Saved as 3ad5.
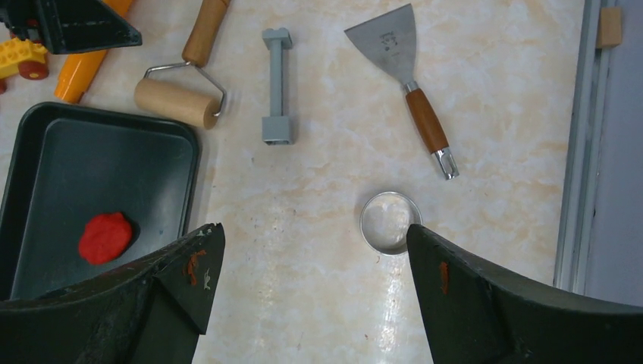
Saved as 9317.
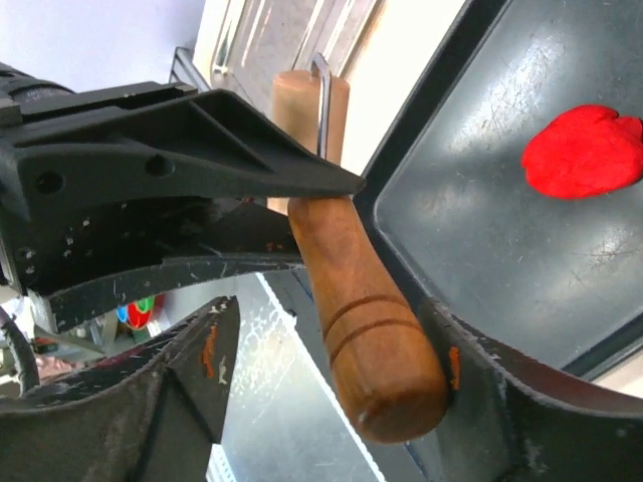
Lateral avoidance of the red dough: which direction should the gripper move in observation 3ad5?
right

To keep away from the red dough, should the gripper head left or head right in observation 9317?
left

